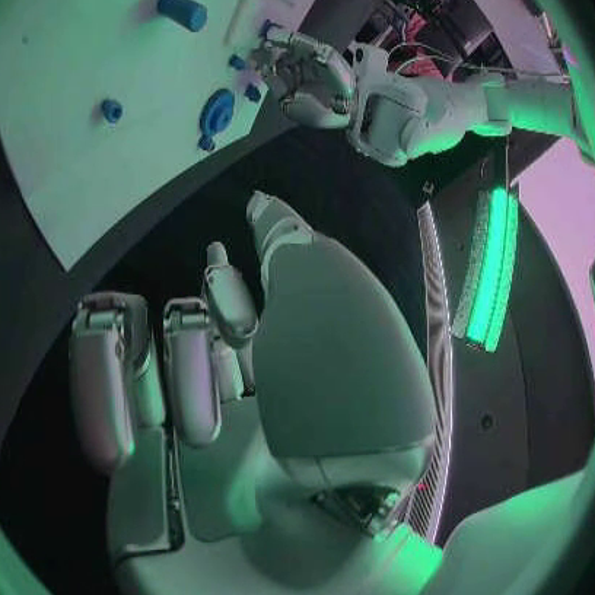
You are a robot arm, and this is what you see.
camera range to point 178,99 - 13.9 centimeters
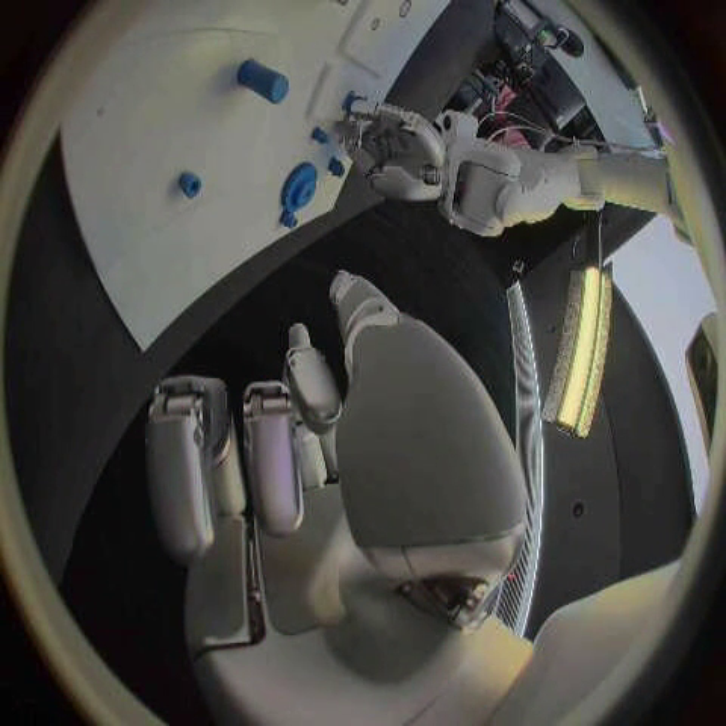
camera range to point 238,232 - 19.7 centimeters
